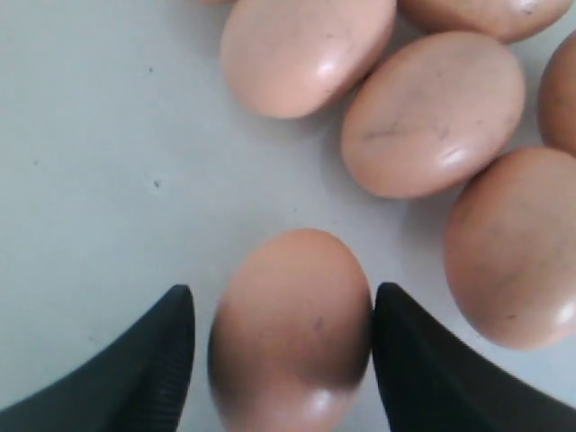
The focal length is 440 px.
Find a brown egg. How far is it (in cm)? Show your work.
Position in the image: (291, 335)
Edges: (211, 330), (369, 330)
Size in the image = 369 - 211 = 158 px
Real size ≈ 3.7 cm
Distance from the camera = focal length × real size / size in the image = 440 × 3.7 / 158 = 10.3 cm
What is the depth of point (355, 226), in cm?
15.2
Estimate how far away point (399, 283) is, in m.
0.150
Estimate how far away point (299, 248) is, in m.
0.109
